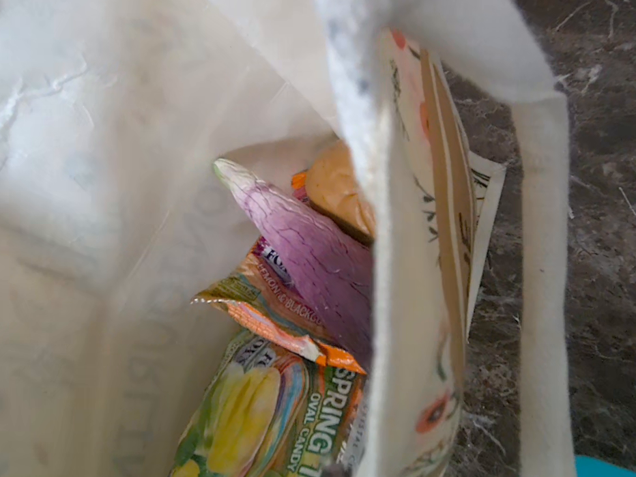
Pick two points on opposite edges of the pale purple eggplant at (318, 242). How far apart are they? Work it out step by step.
Physical span ≈ 3.2 cm
Edges: (285, 268), (339, 228)
Apparent span = √((339 − 285)² + (268 − 228)²) = 67 px
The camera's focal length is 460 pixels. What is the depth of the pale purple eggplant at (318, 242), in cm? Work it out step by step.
Depth = focal length × physical span / apparent span = 460 × 3.2 / 67 = 22.0 cm
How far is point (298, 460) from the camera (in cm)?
21.2
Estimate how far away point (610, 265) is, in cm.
31.1
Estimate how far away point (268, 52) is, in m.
0.18
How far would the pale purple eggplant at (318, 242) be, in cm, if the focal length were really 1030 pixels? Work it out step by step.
Depth = focal length × physical span / apparent span = 1030 × 3.2 / 67 = 49.2 cm
